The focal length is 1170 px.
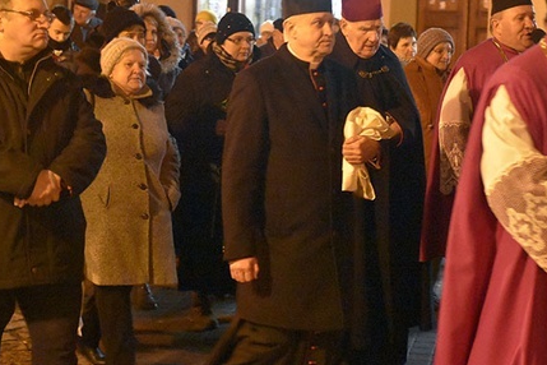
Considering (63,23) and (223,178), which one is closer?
(223,178)

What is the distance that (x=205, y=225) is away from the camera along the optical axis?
782 cm

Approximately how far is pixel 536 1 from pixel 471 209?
8583 millimetres

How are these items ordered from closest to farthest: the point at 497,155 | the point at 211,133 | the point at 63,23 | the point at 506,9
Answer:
the point at 497,155, the point at 506,9, the point at 211,133, the point at 63,23

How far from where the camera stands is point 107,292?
618 cm

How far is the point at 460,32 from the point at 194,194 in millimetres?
6618

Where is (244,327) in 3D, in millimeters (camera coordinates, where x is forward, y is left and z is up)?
(5291, 131, -651)

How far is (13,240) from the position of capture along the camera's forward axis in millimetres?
4762

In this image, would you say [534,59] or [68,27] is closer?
[534,59]

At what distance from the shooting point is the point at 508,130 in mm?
3773

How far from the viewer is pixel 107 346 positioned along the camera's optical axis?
6.20 m

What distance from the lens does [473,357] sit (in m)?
3.91

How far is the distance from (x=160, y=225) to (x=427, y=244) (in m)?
1.45

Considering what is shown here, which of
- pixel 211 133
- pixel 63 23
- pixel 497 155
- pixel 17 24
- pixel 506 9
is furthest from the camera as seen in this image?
pixel 63 23

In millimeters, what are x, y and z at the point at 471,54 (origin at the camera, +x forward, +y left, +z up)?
(6066, -1031, 669)

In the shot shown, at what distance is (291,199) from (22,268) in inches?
45.9

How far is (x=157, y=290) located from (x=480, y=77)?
3913mm

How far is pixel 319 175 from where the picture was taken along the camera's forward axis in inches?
202

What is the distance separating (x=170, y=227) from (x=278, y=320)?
152cm

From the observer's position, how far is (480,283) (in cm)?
390

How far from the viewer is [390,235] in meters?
5.84

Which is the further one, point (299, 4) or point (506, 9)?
point (506, 9)

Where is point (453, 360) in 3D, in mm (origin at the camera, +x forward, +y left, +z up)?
(3953, -609, -604)
